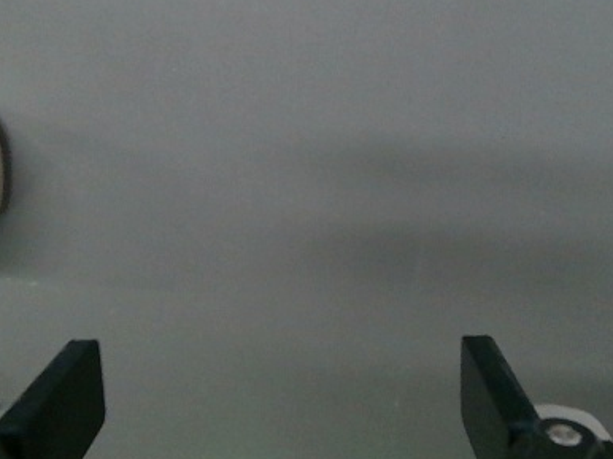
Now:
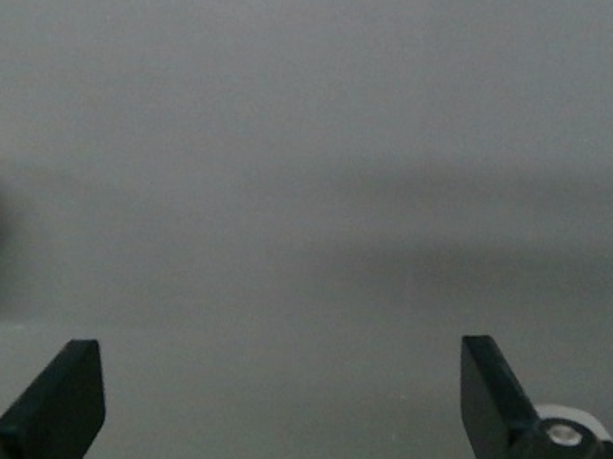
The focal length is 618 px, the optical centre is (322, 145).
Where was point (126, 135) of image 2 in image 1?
[147, 99]
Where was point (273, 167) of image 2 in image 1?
[294, 137]
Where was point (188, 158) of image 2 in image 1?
[208, 124]
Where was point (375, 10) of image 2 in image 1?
out of view
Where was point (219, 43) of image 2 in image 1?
[246, 11]
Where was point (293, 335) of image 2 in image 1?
[304, 303]
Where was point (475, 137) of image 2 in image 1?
[495, 116]
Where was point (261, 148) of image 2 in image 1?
[282, 118]
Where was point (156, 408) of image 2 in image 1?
[166, 369]
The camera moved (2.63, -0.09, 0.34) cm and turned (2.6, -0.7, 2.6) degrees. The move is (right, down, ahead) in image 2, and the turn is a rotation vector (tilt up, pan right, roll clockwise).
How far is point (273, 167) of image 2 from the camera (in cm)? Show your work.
Match in image 1: (294, 137)
Lens distortion: small
Corrected for the turn = (294, 137) rotated by (-2.6, 0.7, -2.6) degrees = (302, 166)
Shift in x = 302 - 273 = 29 px
Pixels from centre = 302 - 322 = -20 px
Depth = (focal length * move right - pixels from centre * move ahead) / shift = (618 * 2.63 - (-20) * 0.34) / 29 = (1625.34 - (-6.8)) / 29 = 1632.14 / 29 = 56.3 cm
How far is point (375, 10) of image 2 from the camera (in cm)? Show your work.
Match in image 1: out of view, so can't triangulate
Estimated depth ~ 54.3 cm
